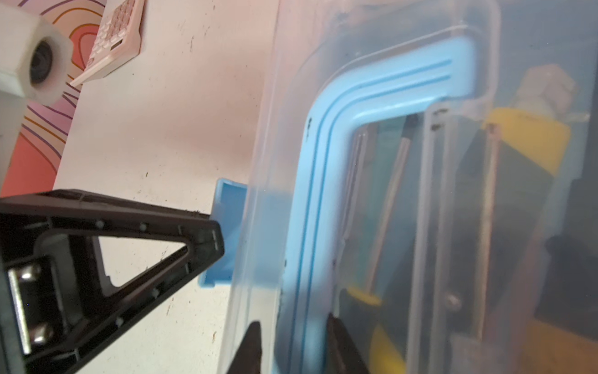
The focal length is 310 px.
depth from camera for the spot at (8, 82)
It's roughly 4.4 inches from the lens.
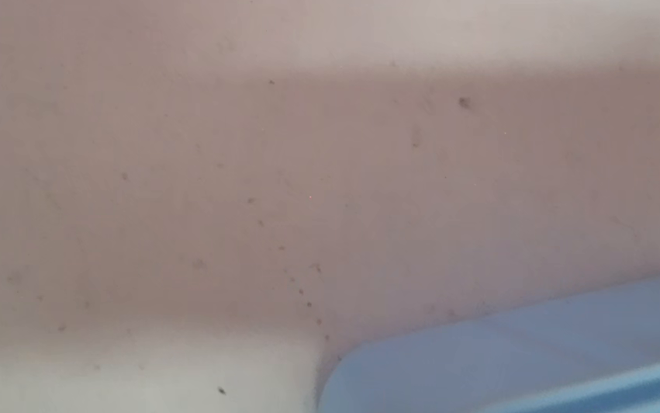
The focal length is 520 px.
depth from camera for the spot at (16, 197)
It's roughly 4.9 inches from the lens.
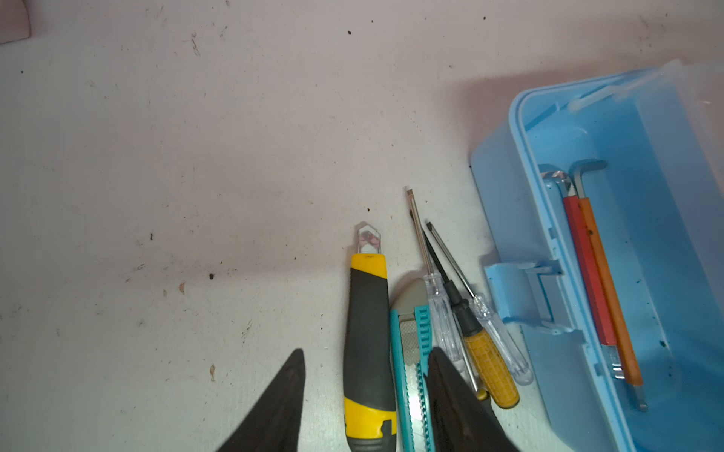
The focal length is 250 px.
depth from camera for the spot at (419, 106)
It's roughly 9.7 inches from the lens.
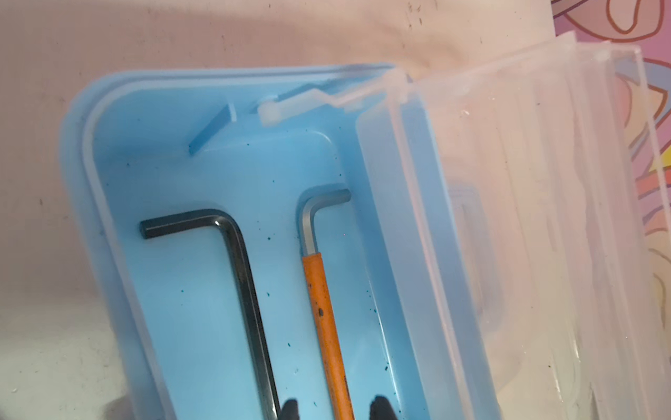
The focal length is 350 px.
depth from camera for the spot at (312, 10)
It's roughly 9.5 inches from the lens.
